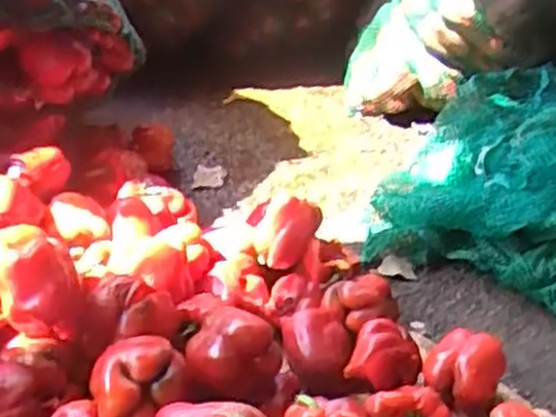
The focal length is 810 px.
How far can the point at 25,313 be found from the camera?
907 mm

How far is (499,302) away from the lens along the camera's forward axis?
3.954 feet

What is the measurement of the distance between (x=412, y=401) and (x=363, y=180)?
2.034 ft

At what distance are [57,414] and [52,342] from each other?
0.10 metres

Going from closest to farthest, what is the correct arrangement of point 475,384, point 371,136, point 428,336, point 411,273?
point 475,384
point 428,336
point 411,273
point 371,136

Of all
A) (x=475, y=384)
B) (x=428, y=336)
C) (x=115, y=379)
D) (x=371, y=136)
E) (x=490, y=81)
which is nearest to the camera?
(x=115, y=379)

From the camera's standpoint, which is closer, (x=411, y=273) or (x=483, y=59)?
(x=411, y=273)

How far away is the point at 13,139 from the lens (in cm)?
131.8

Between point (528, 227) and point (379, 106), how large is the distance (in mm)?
515

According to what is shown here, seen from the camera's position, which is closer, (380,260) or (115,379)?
(115,379)

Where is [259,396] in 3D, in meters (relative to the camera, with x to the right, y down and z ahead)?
(-0.021, 0.217, 0.931)

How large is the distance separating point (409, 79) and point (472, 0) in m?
0.20

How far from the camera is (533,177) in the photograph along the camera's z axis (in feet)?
4.14

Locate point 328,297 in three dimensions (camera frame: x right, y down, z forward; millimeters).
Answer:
(69, 121, 1099)

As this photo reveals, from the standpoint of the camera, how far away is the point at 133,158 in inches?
53.37

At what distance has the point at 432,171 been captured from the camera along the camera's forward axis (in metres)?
1.44

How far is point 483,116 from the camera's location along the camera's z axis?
1438 mm

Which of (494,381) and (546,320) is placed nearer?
(494,381)

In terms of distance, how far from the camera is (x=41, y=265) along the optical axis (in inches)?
35.08

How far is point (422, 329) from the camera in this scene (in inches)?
44.79

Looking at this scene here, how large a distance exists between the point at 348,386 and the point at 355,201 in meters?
0.52

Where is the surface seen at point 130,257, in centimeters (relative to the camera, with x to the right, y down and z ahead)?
(-19.1, 6.3, 105.8)

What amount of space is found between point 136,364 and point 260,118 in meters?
0.88
